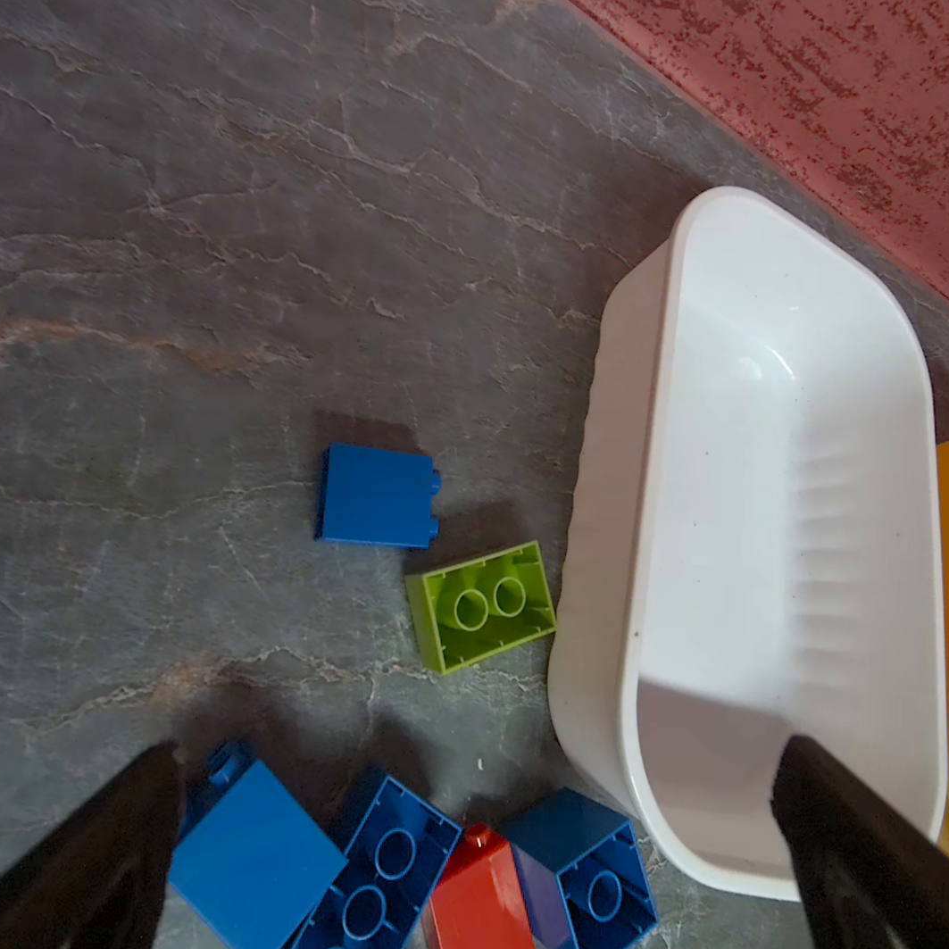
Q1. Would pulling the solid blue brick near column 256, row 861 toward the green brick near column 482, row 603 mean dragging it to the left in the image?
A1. No

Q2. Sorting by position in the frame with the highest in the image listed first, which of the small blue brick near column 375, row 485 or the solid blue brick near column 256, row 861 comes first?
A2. The small blue brick

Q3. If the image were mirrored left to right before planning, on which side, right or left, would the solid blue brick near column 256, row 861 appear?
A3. Right

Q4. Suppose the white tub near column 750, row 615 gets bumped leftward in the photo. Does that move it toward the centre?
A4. Yes

